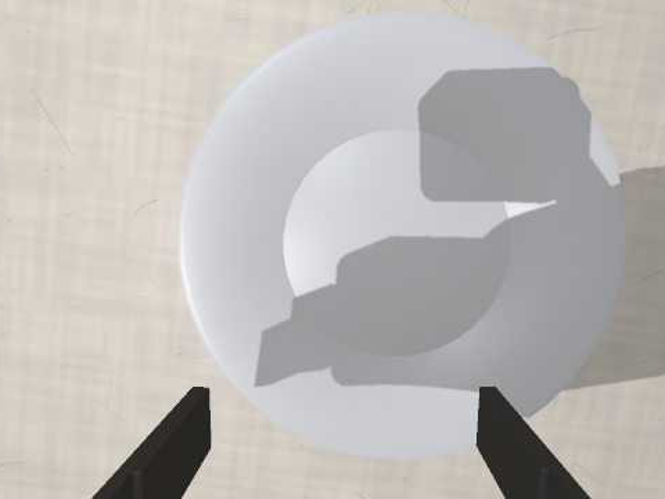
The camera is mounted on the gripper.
Q: How far off is pixel column 6, row 388 from whoever took this picture, in inches? No need to be exact. Tell me briefly.
A: Pixel column 6, row 388 is at a depth of 6 inches.
Q: checking depth order, the plate at column 401, row 233 or pixel column 226, row 465 nearer the camera? Use a full sentence.
A: Measured from the camera, the closer of the plate at column 401, row 233 and pixel column 226, row 465 is the plate at column 401, row 233.
Q: Check whether pixel column 585, row 90 lies at a greater depth than pixel column 108, row 430.
A: No.
Q: Which lies at a shorter distance from the camera: pixel column 475, row 243 or pixel column 63, row 297? Use a full sentence.
A: Weighing pixel column 475, row 243 against pixel column 63, row 297 for camera distance, the nearer is pixel column 475, row 243.
Q: Let me know the depth of pixel column 3, row 484. (Unit: inches) No need to be exact. Tell me briefly.
A: The depth of pixel column 3, row 484 is 7 inches.
Q: How far apart, point to point, are pixel column 108, row 430 and pixel column 475, row 243, in inches? No need to be exact. Use a full sentence.
A: The Euclidean distance from pixel column 108, row 430 to pixel column 475, row 243 measures 7 inches.
Q: How much distance lies between the plate at column 401, row 233 and pixel column 3, row 484, point to point, in inches? No need to be exact. Use a full sentence.
A: The distance of the plate at column 401, row 233 from pixel column 3, row 484 is about 9 inches.
Q: What's the length of the vector from pixel column 63, row 297 to pixel column 226, row 465, in inches? No need to be exact. Use a full sentence.
A: distance from pixel column 63, row 297 to pixel column 226, row 465 is roughly 4 inches
